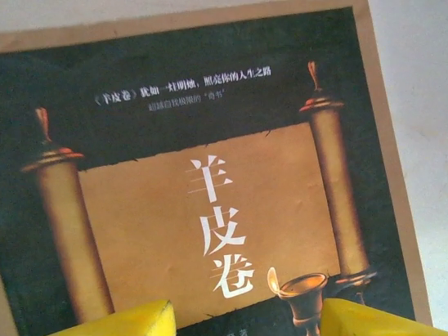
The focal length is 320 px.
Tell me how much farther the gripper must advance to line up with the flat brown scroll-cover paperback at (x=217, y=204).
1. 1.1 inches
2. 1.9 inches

1. 1.1 inches

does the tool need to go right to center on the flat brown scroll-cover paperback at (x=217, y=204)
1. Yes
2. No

2. No

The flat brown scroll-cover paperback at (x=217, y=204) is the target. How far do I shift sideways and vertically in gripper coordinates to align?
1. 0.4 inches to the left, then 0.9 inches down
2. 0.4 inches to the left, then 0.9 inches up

2. 0.4 inches to the left, then 0.9 inches up

